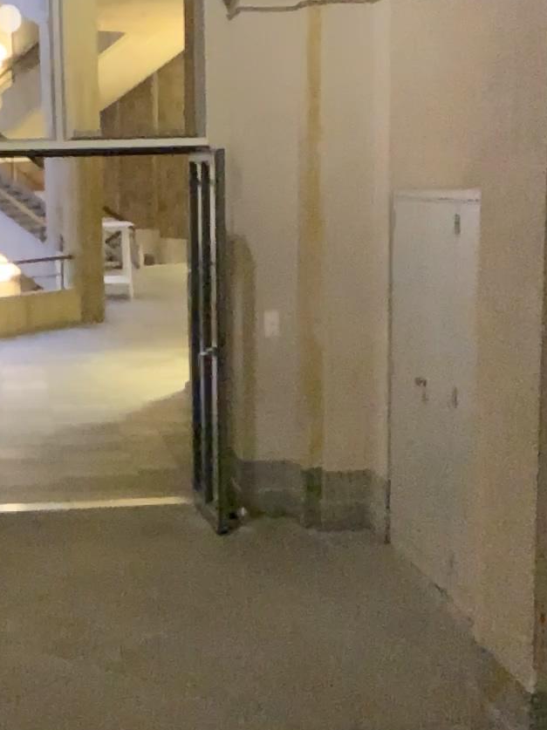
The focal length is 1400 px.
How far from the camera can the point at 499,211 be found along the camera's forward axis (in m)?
4.54

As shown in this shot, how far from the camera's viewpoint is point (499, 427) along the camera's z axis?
4649 millimetres

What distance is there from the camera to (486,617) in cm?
493

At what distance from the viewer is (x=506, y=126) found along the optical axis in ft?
14.6
